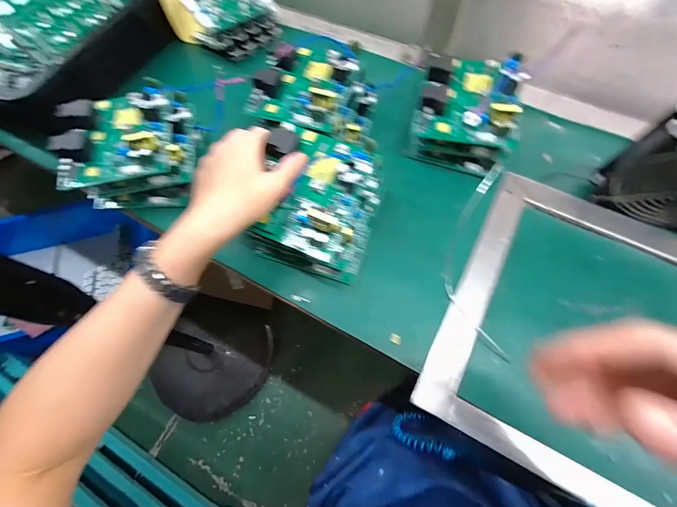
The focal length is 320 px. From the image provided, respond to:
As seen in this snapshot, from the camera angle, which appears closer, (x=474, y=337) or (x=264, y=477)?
(x=474, y=337)

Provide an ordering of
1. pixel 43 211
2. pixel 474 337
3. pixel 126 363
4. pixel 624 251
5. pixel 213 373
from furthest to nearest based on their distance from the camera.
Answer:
pixel 43 211, pixel 213 373, pixel 624 251, pixel 474 337, pixel 126 363

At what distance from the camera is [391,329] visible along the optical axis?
1.066 feet

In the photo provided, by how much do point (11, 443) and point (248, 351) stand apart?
2.788 feet

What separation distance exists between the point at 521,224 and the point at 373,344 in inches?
8.79

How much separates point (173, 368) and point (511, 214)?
1.06 metres

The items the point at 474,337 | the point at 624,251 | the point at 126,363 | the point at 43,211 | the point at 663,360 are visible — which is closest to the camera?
the point at 663,360

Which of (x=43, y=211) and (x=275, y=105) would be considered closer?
(x=275, y=105)

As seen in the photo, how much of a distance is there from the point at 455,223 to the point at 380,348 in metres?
0.17

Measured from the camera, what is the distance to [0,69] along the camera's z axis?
427 millimetres

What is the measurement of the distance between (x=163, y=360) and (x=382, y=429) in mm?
832

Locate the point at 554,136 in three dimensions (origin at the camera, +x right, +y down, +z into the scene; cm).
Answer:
(28.3, -15.3, 41.6)

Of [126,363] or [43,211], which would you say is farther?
[43,211]

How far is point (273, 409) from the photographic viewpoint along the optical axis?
989 millimetres

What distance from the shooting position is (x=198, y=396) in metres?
1.01

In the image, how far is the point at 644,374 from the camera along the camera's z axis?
0.14 metres

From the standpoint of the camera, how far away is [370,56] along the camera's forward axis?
0.44 metres

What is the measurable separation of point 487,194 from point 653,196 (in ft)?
0.53

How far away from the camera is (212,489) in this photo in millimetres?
910

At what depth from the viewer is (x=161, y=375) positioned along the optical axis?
1.01 m

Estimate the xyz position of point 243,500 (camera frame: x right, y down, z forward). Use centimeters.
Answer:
(-26.8, 69.5, 88.8)

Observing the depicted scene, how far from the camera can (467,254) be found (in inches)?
13.68

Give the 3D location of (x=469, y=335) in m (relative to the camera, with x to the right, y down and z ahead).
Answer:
(0.130, 0.082, 0.314)
